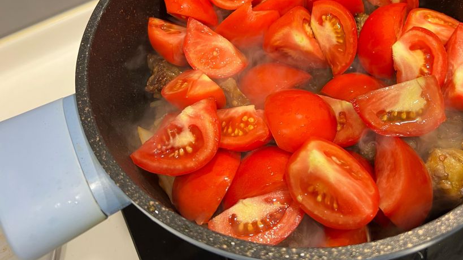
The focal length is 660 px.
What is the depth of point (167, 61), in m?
0.460
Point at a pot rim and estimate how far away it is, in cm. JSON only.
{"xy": [322, 252], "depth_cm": 32.4}
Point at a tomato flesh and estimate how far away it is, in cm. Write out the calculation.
Location: (332, 185)
Opposite edges: (295, 152), (369, 221)
Span in pixels = sqrt((369 - 295)^2 + (221 - 152)^2) = 101 px
Actual span ≈ 5.5 cm
Depth = focal length * actual span / span in pixels = 660 * 5.5 / 101 = 35.9 cm
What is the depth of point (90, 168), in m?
0.388
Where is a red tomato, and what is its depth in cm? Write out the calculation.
Location: (402, 183)
Opposite edges: (390, 137), (414, 226)
Span in pixels = sqrt((414 - 390)^2 + (226 - 137)^2) = 92 px
Actual span ≈ 5.3 cm
Depth = focal length * actual span / span in pixels = 660 * 5.3 / 92 = 38.0 cm
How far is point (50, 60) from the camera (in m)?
0.568
